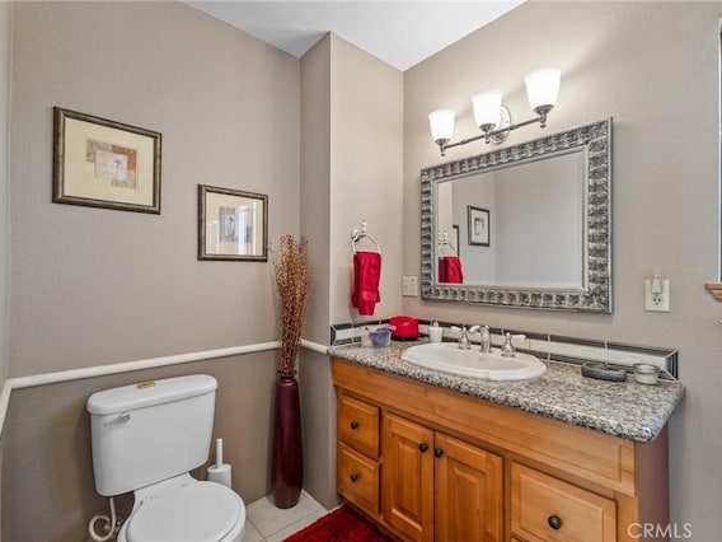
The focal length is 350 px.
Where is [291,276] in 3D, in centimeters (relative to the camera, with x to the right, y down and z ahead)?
(-37, 3, 187)

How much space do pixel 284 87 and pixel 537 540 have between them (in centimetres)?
234

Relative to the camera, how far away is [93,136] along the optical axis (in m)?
1.41

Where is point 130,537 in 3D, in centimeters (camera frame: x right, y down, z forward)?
(-73, 84, 109)

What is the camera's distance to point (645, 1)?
1.32 metres

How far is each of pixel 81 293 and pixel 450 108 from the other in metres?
2.00

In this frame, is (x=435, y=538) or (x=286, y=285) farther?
(x=286, y=285)

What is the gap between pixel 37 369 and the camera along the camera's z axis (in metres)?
1.29

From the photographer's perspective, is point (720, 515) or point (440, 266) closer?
point (720, 515)

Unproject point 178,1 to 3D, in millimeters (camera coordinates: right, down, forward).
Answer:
(-868, -1278, 1643)

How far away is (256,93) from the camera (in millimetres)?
1894

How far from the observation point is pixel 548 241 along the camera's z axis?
1586mm

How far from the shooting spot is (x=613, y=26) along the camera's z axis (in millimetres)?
1403

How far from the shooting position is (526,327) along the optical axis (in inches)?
65.1

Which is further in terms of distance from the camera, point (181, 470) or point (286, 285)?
point (286, 285)

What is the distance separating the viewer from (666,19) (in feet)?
4.18

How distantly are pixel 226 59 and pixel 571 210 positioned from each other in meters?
1.83

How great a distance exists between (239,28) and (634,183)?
2.00 meters

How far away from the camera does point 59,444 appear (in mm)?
1337

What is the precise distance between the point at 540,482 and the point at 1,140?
2.02 m

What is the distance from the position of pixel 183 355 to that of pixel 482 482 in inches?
54.2
